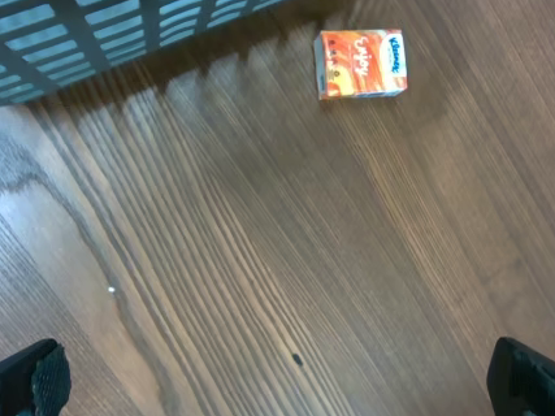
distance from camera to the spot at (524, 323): 0.416 meters.
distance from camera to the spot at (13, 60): 0.205 meters.
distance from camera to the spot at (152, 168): 0.339 meters.
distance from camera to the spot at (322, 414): 0.370 meters.
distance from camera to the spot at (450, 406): 0.398 meters.
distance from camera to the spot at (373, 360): 0.381 meters.
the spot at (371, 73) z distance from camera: 0.351 meters.
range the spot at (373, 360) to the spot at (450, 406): 0.094 meters.
